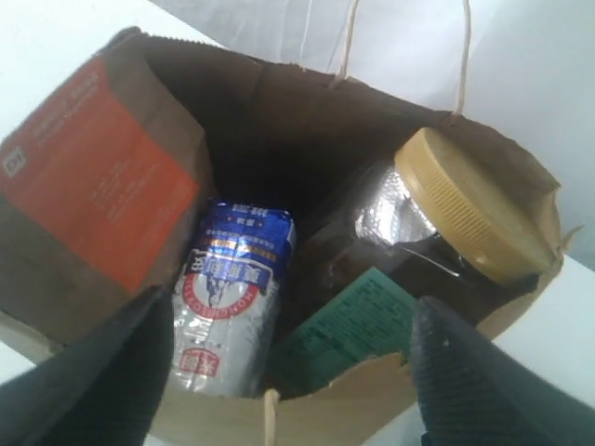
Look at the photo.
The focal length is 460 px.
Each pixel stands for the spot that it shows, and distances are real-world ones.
Please estimate how far the spot at pixel column 221, row 39 lies from the spot at pixel column 141, row 126.
47.8 cm

hey which is further back, the spot at pixel column 65, row 47 or the spot at pixel column 141, row 126
the spot at pixel column 65, row 47

Where along the depth axis is the spot at pixel column 135, row 36, counting from the camera?
19.9 cm

Depth comparison between the spot at pixel column 517, row 213 and the spot at pixel column 221, row 39: which is farther?
the spot at pixel column 221, row 39

